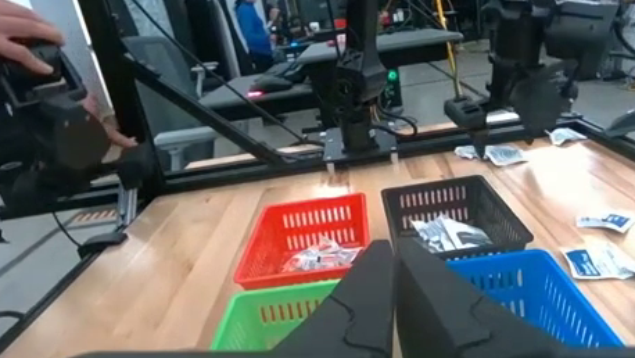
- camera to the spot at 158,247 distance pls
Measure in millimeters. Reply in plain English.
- It's about 601 mm away.
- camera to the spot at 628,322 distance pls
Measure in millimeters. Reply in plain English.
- It's about 312 mm away.
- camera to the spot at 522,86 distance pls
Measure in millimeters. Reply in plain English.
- It's about 538 mm away.
